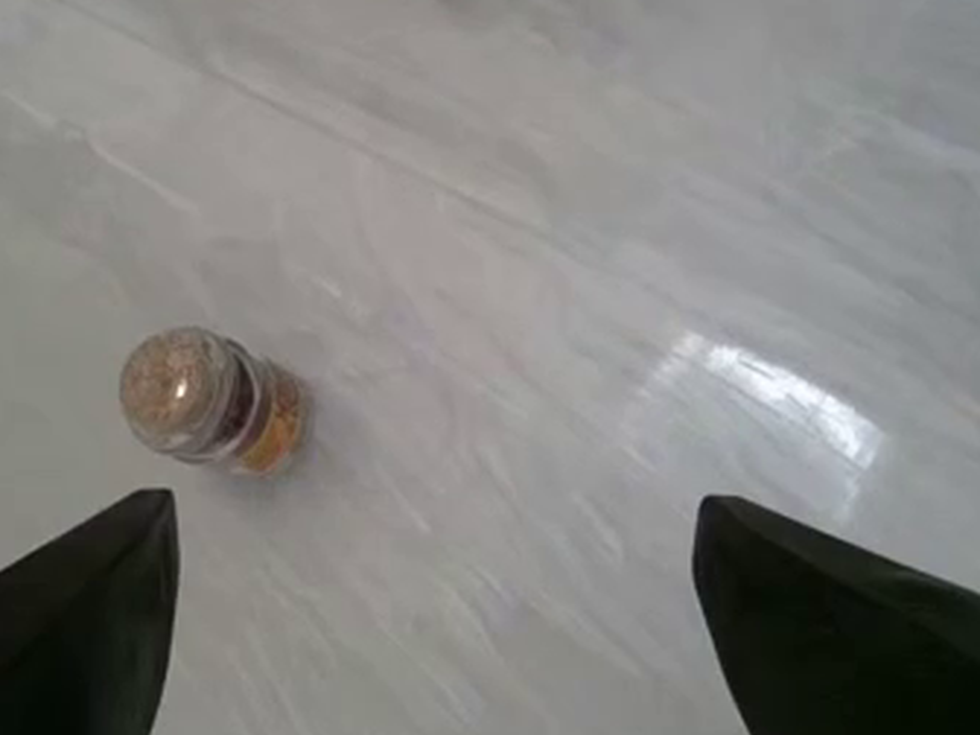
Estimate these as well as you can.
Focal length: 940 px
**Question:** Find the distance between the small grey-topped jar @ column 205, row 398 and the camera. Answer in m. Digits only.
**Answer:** 0.271

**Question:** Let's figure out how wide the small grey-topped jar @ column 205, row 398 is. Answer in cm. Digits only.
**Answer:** 3.8

